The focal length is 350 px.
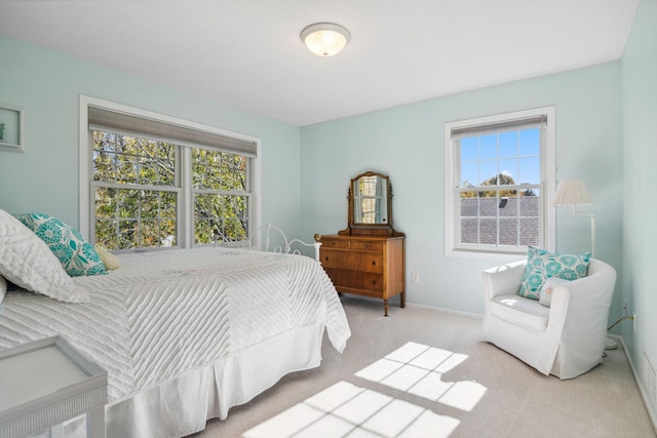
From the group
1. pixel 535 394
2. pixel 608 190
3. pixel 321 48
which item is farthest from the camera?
pixel 608 190

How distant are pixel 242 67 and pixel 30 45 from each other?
1.56m

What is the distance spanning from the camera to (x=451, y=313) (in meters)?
3.81

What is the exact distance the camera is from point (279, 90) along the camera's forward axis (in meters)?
3.66

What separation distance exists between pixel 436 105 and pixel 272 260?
2693 millimetres

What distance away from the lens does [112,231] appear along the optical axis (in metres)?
3.18

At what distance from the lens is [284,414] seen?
6.23 ft

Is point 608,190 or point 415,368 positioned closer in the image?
point 415,368

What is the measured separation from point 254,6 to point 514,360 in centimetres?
302

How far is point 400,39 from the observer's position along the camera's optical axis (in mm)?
2596

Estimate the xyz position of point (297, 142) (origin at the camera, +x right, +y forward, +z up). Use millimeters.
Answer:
(-454, 5086, 1115)

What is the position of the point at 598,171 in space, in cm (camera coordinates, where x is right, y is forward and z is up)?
(236, 307, 41)

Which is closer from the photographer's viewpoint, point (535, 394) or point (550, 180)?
point (535, 394)

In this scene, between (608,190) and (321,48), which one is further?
(608,190)

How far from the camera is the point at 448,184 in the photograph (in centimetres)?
388

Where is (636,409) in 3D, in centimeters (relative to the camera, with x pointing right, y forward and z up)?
(168, 191, -104)

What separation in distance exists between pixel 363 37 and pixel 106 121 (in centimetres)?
230

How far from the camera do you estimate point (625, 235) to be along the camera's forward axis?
280cm

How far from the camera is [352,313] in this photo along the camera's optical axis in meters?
3.93

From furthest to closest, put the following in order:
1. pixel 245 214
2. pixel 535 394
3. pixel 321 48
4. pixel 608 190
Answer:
1. pixel 245 214
2. pixel 608 190
3. pixel 321 48
4. pixel 535 394

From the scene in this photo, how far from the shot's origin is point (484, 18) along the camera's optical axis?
7.68 ft

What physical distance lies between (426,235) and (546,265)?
144 cm

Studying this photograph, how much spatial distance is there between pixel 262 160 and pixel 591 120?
348 cm
